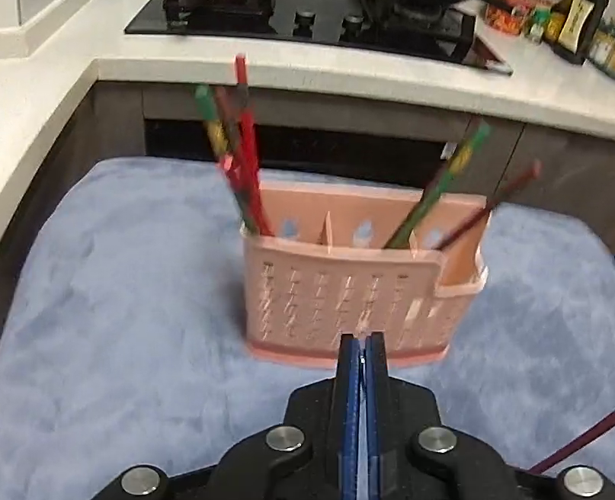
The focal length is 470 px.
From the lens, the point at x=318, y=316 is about 35.6 cm away.
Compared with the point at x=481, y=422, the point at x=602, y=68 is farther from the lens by 66.8 cm.
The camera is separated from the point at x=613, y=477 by 32.0 cm.
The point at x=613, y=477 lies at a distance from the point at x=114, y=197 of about 60.1 cm.
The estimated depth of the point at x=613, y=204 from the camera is 98.3 cm.
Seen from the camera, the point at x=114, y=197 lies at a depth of 52.1 cm.
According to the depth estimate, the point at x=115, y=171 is 55.8 cm from the camera.
